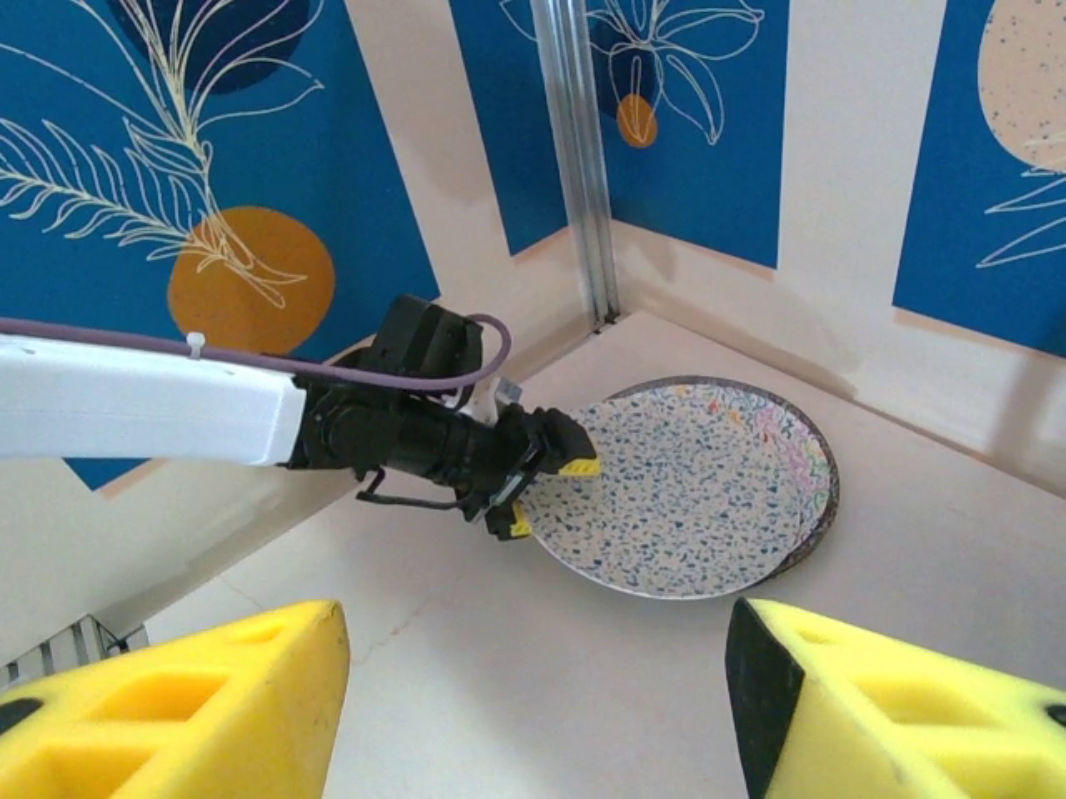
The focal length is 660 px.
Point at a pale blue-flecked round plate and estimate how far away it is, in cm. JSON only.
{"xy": [697, 508], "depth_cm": 59.8}
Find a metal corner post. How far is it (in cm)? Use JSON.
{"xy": [583, 132], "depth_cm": 78.9}
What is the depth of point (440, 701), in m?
0.530
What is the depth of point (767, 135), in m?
0.618
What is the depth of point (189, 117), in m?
0.552
